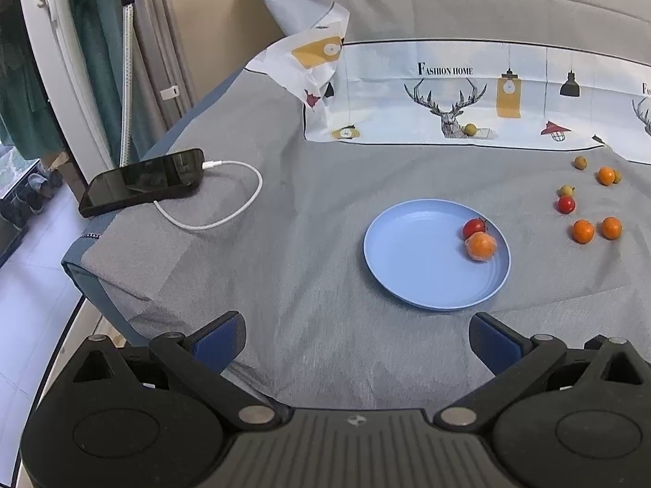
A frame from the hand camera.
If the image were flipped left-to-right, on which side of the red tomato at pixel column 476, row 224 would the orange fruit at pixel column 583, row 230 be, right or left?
left

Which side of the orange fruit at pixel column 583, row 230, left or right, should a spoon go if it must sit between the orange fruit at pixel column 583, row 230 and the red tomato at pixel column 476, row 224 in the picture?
left

